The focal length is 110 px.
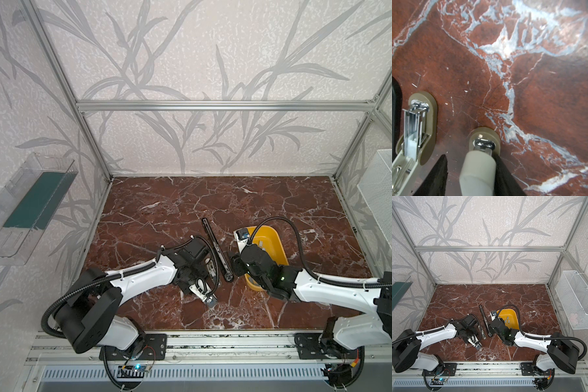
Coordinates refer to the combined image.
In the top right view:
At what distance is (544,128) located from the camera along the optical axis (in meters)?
0.094

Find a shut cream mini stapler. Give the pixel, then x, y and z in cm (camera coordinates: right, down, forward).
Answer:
(478, 166), at (-0.8, 4.1, 7.1)

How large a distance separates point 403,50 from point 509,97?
9.8 cm

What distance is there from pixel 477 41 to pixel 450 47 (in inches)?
0.85

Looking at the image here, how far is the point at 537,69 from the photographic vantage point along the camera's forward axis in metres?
0.081

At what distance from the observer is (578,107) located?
0.086 meters

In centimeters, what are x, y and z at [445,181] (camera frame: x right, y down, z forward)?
(-3.6, 6.2, 8.3)

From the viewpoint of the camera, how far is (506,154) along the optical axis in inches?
4.20

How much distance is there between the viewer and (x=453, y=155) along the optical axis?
11.7 cm

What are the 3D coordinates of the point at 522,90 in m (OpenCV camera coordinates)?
(0.023, -0.005, 0.086)

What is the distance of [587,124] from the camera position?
3.53 inches

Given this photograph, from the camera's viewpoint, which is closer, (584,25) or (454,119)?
(584,25)

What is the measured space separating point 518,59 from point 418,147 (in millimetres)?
109

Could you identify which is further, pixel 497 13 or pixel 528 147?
pixel 528 147

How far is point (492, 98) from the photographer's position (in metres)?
0.091

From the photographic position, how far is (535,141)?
9.9 cm

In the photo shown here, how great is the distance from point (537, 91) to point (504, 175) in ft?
0.186

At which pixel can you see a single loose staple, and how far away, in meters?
(418,81), 0.092 meters

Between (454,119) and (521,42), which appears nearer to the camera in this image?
(521,42)
